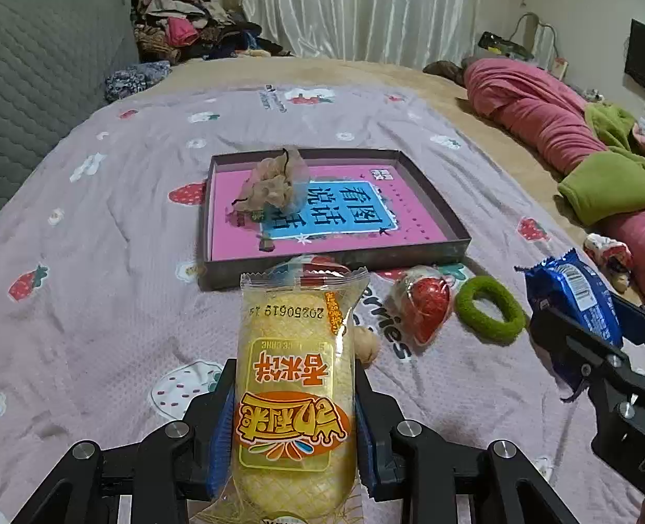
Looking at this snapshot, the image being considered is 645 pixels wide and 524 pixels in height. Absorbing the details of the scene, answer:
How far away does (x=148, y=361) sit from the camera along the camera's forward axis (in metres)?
0.231

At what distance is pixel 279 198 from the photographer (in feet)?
1.199

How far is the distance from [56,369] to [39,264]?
0.166 m

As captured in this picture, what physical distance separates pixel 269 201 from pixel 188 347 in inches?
7.61

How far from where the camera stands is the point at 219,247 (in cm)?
34.8

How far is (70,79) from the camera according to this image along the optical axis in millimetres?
654

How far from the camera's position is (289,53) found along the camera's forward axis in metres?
1.931

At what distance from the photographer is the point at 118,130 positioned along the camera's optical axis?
1.866 ft

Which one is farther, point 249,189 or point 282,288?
point 249,189

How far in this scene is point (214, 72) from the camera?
1062 mm

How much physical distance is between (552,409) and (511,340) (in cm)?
8.5

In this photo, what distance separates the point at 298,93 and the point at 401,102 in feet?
0.959

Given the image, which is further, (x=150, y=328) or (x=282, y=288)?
(x=150, y=328)

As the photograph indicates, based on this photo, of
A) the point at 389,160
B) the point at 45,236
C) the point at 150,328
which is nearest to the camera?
the point at 150,328

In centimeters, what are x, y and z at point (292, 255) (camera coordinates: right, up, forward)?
(-2.9, 0.6, 31.0)

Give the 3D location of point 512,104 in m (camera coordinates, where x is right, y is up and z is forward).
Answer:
(0.591, 0.491, 0.775)

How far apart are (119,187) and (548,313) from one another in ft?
1.737

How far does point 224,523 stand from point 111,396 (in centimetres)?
18.4

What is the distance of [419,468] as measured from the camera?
0.062m

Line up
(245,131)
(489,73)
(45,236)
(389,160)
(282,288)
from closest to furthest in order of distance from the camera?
(282,288)
(45,236)
(389,160)
(245,131)
(489,73)

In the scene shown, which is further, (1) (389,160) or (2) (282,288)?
(1) (389,160)

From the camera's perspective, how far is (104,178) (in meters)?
0.433

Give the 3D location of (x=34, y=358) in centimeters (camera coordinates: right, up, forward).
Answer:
(-27.4, -8.8, 20.4)
